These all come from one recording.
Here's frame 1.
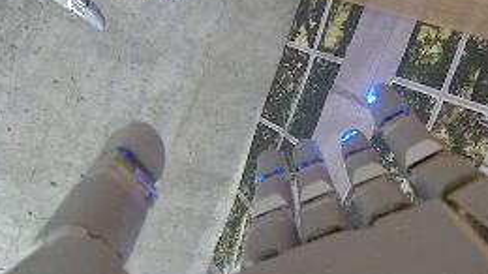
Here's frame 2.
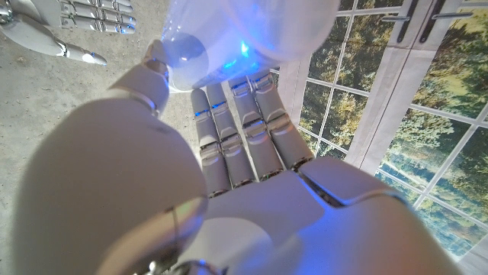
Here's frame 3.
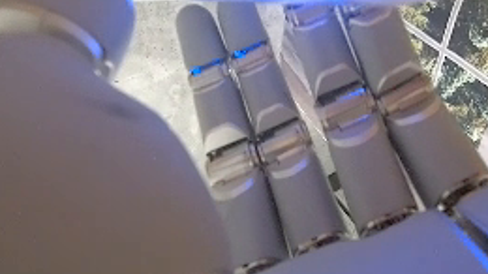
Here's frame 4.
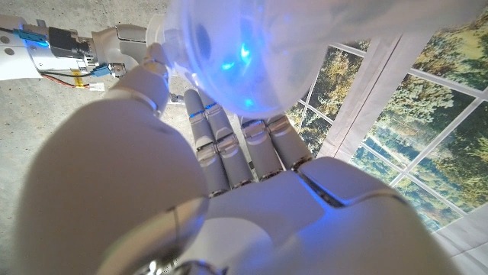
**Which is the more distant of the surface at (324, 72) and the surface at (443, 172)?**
The surface at (324, 72).

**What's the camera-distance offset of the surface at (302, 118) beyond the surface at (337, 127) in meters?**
Approximately 0.118 metres.

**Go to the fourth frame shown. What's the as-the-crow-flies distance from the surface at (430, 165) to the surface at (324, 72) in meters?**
Close to 0.330 metres.

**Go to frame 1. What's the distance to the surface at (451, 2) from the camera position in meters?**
0.550 metres, roughly.

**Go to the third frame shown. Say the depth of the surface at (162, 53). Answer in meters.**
About 0.991 metres.

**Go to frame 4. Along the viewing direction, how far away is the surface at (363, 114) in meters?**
Somewhere near 0.469 metres.

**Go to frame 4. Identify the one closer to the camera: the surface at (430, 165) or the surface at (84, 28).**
The surface at (430, 165) is in front.

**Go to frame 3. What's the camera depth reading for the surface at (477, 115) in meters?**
Close to 0.590 metres.

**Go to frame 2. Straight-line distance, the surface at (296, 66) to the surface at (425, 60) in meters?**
Roughly 0.378 metres in a straight line.

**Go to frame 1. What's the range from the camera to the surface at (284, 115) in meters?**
Close to 1.024 metres.

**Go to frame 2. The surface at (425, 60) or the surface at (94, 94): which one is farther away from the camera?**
The surface at (94, 94) lies farther out.

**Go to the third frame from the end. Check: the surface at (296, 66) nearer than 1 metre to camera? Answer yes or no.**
Yes.

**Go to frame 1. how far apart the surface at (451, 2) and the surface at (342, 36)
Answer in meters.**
Roughly 0.368 metres.

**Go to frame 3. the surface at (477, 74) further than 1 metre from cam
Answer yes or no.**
No.

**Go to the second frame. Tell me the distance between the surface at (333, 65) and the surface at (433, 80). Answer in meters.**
I'd say 0.249 metres.

